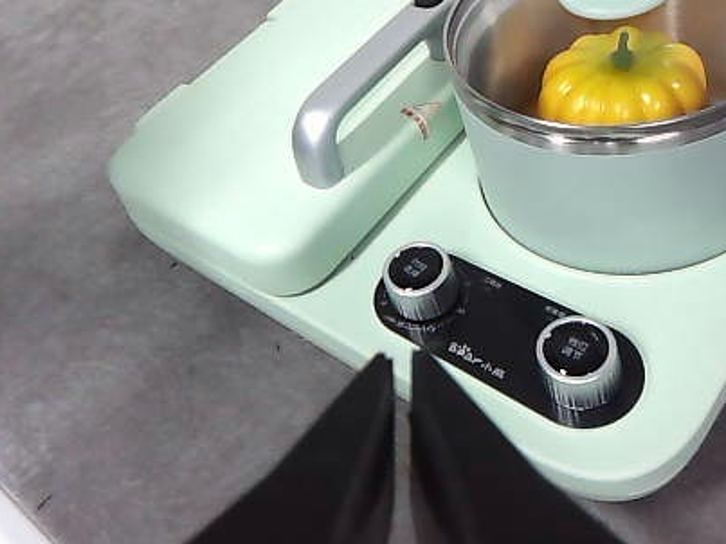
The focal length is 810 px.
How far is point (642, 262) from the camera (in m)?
0.37
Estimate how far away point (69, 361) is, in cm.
49.7
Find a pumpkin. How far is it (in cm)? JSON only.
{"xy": [622, 80], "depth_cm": 38.9}
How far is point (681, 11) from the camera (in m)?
0.40
